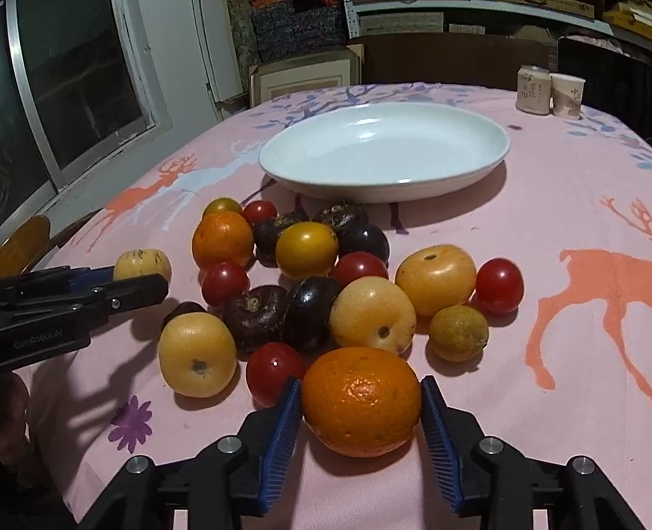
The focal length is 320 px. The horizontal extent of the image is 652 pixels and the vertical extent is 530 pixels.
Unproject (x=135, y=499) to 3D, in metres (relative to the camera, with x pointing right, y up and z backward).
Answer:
(-0.046, -0.050, -0.049)

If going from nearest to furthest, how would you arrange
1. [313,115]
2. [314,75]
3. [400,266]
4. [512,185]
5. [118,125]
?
[400,266] < [512,185] < [313,115] < [118,125] < [314,75]

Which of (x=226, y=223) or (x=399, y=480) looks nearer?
(x=399, y=480)

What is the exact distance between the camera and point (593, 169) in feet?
0.885

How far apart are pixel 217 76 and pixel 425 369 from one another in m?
1.818

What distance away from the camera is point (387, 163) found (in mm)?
312

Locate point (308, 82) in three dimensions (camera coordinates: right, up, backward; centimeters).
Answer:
(-11.1, 92.7, -144.3)

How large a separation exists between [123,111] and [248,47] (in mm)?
805

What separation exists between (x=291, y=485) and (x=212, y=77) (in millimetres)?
1825

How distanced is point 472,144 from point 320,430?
33.2 centimetres

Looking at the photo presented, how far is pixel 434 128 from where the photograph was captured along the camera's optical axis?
0.370m

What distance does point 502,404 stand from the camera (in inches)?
4.65

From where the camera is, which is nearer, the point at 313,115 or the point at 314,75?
the point at 313,115

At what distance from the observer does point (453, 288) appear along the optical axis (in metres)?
0.149

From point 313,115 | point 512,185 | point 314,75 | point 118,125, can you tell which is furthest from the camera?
point 314,75

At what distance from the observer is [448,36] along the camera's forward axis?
42.09 inches

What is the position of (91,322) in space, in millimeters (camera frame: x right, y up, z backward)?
(-120, -24, -129)

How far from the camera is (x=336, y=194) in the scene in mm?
242

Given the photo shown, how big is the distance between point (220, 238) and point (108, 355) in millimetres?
122

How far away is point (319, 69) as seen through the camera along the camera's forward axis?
138.7 cm

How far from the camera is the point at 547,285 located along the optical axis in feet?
0.540

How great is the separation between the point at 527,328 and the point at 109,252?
0.394 m

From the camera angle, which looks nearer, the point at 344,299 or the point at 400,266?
the point at 344,299
